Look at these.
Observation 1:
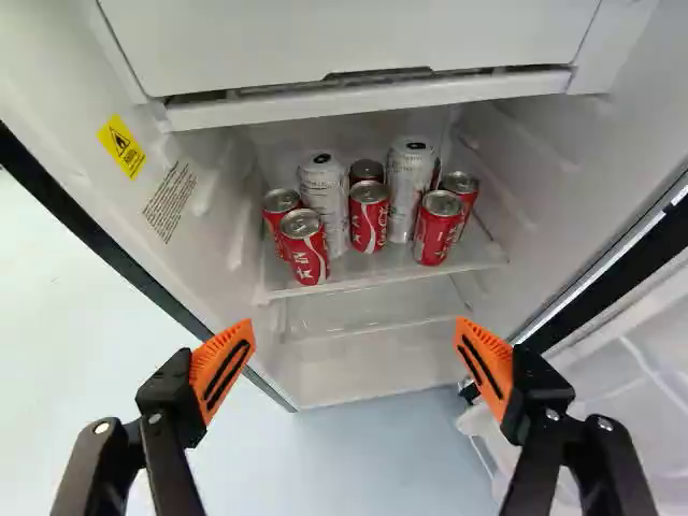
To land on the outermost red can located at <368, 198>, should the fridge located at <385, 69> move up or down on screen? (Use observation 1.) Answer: down
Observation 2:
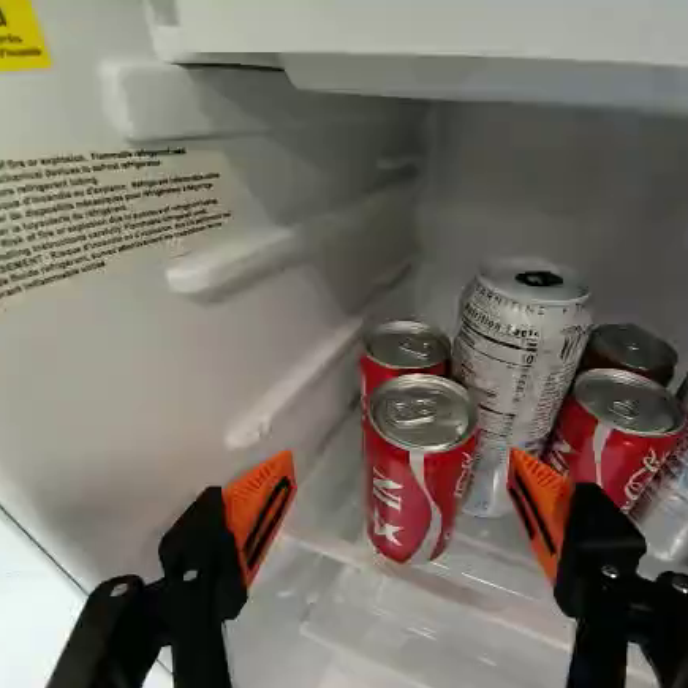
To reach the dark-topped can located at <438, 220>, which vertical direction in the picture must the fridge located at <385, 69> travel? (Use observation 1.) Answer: down
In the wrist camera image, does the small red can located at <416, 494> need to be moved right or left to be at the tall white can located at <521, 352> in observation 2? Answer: right
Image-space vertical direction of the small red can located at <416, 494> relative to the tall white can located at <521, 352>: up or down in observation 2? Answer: down
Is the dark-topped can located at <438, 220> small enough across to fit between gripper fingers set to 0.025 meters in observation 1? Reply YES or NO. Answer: NO
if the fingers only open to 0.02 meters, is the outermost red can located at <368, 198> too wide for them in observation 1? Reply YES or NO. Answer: YES
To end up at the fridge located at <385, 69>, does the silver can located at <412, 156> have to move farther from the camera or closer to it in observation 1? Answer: closer
